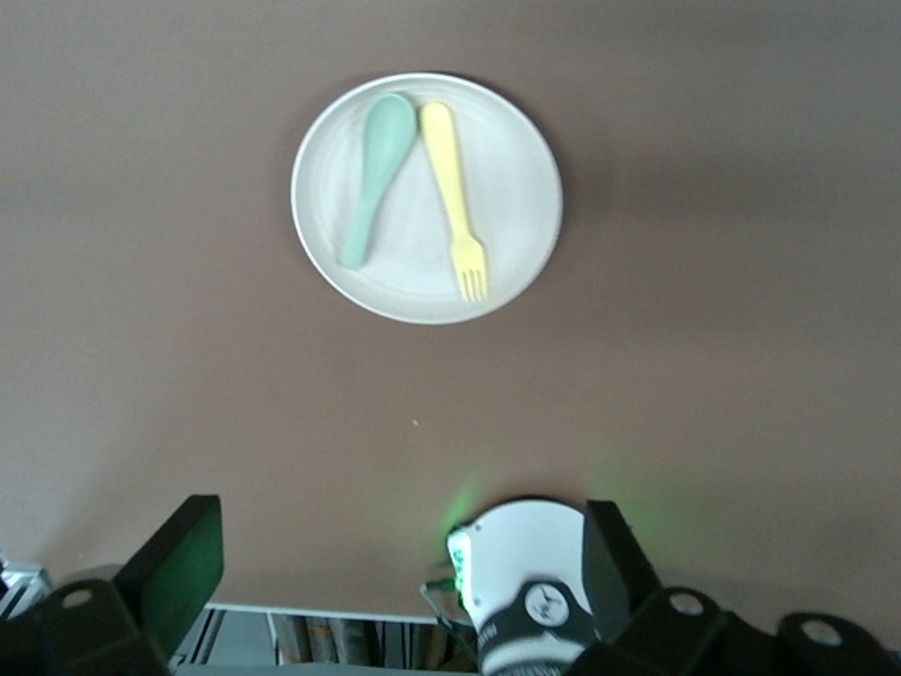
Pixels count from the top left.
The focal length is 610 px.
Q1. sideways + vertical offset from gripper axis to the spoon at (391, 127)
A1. To center the spoon at (391, 127) on the tool axis, the gripper moves 2.6 centimetres to the left and 16.2 centimetres up.

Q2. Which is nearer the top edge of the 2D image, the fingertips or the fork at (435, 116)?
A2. The fork at (435, 116) is closer to the top edge than the fingertips.

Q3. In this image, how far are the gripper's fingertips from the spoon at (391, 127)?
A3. The distance from the fingertips to the spoon is 32.4 centimetres.

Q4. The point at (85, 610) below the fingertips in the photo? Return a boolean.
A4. True.

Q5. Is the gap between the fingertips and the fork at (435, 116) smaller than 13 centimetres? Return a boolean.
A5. false

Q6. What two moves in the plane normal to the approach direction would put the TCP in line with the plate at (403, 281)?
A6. You point straight at the plate after moving 2.3 centimetres to the left and 5.0 centimetres up.

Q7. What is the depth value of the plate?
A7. By my estimate, the plate is 51.2 centimetres from the camera.

